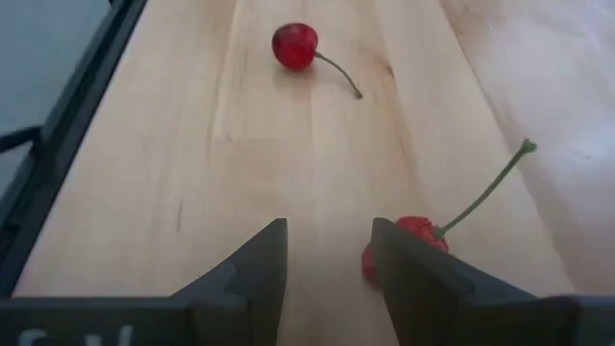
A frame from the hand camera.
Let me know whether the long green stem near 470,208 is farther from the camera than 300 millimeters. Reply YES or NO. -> NO
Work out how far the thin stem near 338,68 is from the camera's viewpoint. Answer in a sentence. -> In this image, the depth of the thin stem near 338,68 is roughly 167 millimeters.
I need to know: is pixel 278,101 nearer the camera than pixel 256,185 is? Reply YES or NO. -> NO
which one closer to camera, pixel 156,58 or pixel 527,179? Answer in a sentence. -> Comparing pixel 156,58 and pixel 527,179, the smaller distance from the camera belongs to pixel 527,179.
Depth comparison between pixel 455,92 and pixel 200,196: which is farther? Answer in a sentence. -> In this photo, of pixel 455,92 and pixel 200,196, the more distant one is pixel 455,92.
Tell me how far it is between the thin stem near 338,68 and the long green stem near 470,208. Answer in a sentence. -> The vector from the thin stem near 338,68 to the long green stem near 470,208 has a length of 95 millimeters.
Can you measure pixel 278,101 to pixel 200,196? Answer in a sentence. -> Between pixel 278,101 and pixel 200,196, the distance is 62 millimeters.
